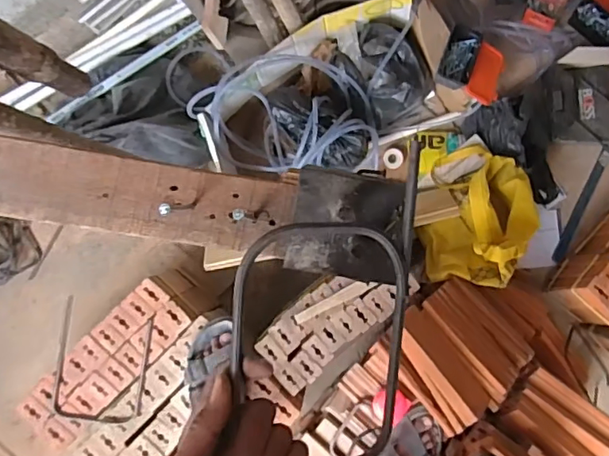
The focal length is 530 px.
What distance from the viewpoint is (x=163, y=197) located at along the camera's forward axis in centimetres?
43.0

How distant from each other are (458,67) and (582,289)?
58.2cm

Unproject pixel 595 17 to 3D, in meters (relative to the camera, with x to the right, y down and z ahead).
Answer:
(0.780, -0.564, 1.257)

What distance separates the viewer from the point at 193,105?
116.5 centimetres

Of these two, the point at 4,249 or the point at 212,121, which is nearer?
the point at 212,121

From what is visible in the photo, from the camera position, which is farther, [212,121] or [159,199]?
[212,121]

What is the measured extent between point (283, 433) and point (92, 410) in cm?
91.8

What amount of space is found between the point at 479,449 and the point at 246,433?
819 mm

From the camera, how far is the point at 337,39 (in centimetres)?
116.6

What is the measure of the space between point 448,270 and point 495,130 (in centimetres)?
37.6

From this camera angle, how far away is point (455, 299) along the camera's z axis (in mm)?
1118

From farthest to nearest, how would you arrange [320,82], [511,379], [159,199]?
[320,82], [511,379], [159,199]

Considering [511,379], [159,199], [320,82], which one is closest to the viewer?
[159,199]

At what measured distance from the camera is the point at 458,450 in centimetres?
118.4

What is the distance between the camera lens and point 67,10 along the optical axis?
136.8cm

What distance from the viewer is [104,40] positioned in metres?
1.349

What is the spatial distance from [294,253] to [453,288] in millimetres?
789

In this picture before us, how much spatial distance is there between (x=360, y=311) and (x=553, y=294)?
53.6 cm

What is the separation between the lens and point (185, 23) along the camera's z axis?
135.5cm

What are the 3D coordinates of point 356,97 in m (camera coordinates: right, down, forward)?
(0.126, -0.307, 1.209)

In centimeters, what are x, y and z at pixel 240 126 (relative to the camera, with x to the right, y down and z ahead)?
(-14.2, -24.2, 125.6)

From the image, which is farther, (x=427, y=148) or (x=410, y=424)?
(x=427, y=148)

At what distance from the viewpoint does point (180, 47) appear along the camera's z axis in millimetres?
1361
